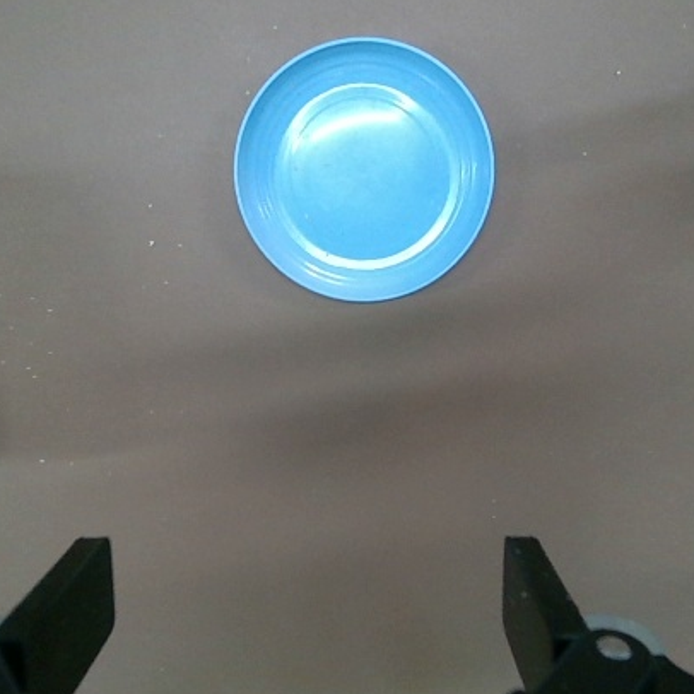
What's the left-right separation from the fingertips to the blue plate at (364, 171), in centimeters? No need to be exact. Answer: right 2
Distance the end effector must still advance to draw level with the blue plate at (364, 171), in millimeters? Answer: 368
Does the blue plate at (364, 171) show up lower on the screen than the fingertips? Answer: no
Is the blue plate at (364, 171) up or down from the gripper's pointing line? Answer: up
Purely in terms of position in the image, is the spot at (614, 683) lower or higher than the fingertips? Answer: lower
